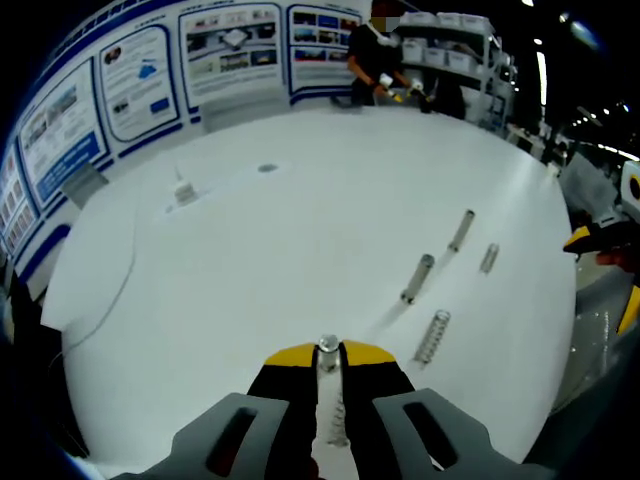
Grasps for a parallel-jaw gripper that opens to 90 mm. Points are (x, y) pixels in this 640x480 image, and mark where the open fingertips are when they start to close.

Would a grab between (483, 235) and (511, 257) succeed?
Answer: No

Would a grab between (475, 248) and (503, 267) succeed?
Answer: Yes

